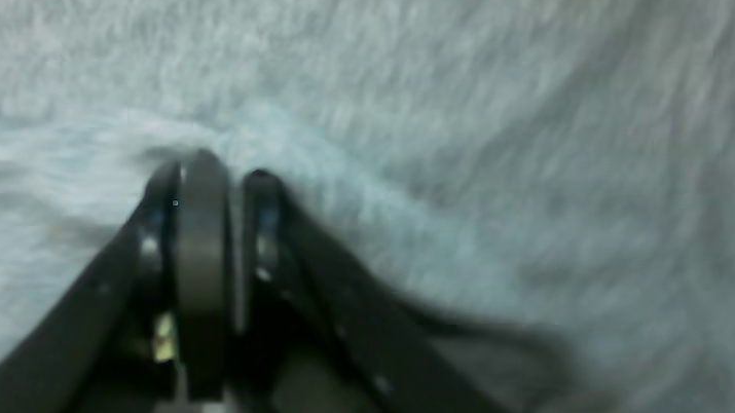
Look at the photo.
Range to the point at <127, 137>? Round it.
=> about 5 inches
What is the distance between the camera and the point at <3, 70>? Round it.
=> about 5 inches
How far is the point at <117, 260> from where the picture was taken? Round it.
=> about 3 inches
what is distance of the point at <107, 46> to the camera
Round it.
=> about 5 inches
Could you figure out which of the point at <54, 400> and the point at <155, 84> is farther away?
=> the point at <155, 84>
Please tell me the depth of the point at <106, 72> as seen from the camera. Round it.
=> about 5 inches
